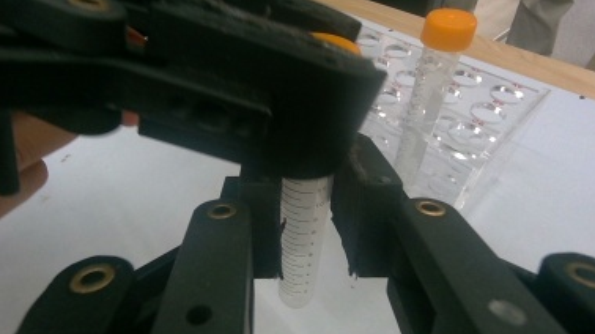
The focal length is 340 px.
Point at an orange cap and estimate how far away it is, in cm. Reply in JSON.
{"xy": [449, 27], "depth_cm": 14.1}
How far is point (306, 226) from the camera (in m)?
0.104
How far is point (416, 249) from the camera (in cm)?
7.2
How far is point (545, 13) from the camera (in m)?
1.123
